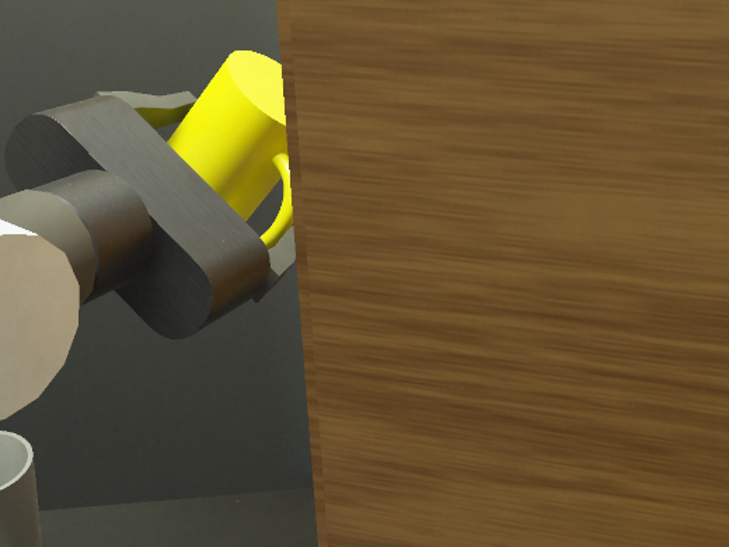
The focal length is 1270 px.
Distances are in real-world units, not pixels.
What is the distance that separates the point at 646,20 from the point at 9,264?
26.0 centimetres

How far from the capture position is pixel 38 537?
2.656 ft

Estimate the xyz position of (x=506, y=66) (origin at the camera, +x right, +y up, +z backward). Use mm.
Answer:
(46, 67, -413)

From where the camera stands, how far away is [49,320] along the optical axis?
52.2cm

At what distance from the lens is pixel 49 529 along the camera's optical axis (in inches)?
35.23

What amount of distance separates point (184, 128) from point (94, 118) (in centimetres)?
10.4

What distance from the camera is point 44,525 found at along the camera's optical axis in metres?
0.899

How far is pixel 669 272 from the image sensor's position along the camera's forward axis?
432mm

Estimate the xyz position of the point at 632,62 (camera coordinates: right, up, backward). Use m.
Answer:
(0.084, 0.066, -0.399)

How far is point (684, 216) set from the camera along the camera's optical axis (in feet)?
1.379

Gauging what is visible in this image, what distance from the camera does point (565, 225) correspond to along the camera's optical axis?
43.5 centimetres

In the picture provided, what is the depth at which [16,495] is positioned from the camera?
2.527ft

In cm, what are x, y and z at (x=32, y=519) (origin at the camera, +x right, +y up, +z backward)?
(-20.9, -15.5, -79.5)

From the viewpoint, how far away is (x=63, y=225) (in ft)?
1.843
